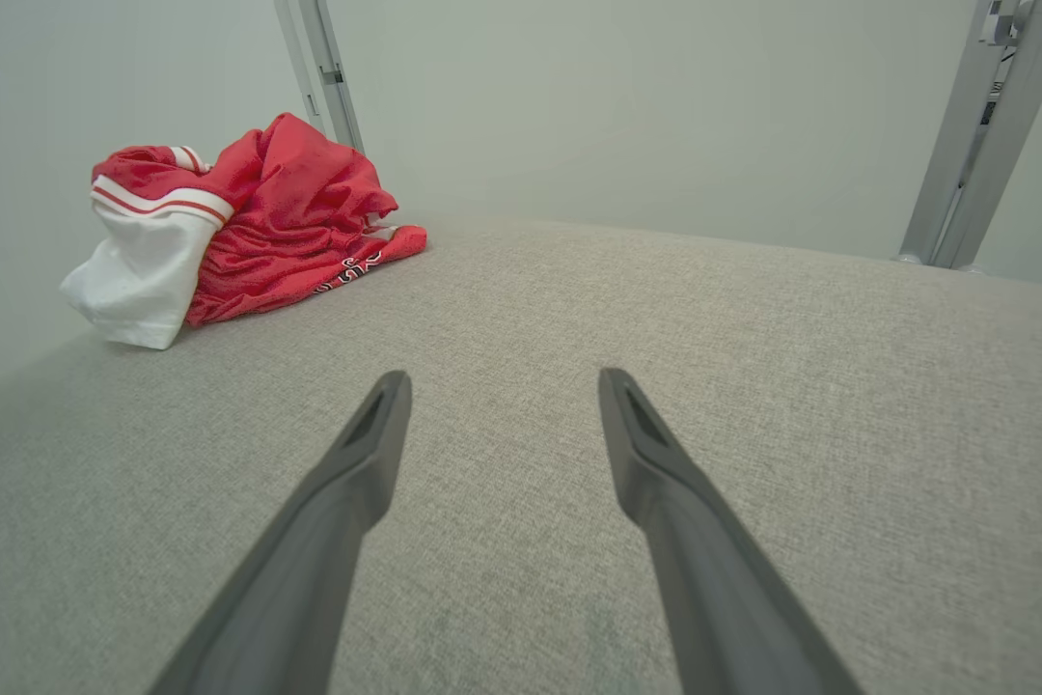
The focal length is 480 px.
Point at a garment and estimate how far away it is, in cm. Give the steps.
Pixel: (249, 233)
Edge pixels: (71, 274), (374, 168)
Span in pixels = √((374 − 71)² + (274 − 168)²) = 321 px
Real span ≈ 23.8 cm
Depth = focal length × real span / span in pixels = 480 × 23.8 / 321 = 35.6 cm
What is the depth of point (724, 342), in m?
0.235
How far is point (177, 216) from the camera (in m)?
0.304
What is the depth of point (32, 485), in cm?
24.1
